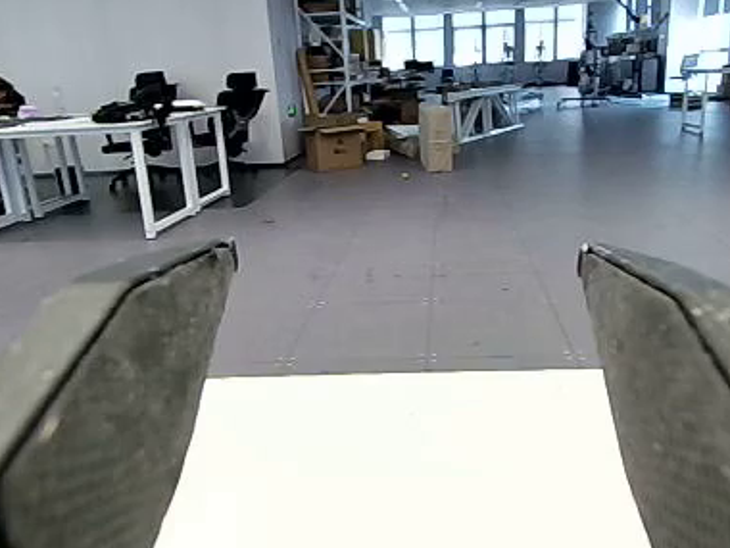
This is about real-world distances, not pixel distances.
**Question:** distance pixel x=66, y=291 and pixel x=104, y=397
**Answer:** 0.6 inches

**Question:** Please compare pixel x=669, y=348 and pixel x=477, y=454 and say which is nearer to the camera.
**Answer:** pixel x=669, y=348

**Question:** Pixel x=477, y=454 to pixel x=72, y=308, how far?
**Answer:** 12.5 inches

**Question:** How far off is pixel x=104, y=397 from whoever took this picture?
**Answer:** 2.7 inches

**Question:** Are the camera and pixel x=72, y=308 separated by more than 1.2 inches? Reply YES or NO.
**Answer:** YES

**Question:** Does pixel x=656, y=279 sit beyond the 4 inches mark from the camera? Reply YES or NO.
**Answer:** NO

**Question:** Find the distance between pixel x=66, y=291 and the camera.
**Answer:** 3.0 inches

**Question:** In this image, is pixel x=166, y=431 over 6.5 inches away from the camera? Reply YES or NO.
**Answer:** NO

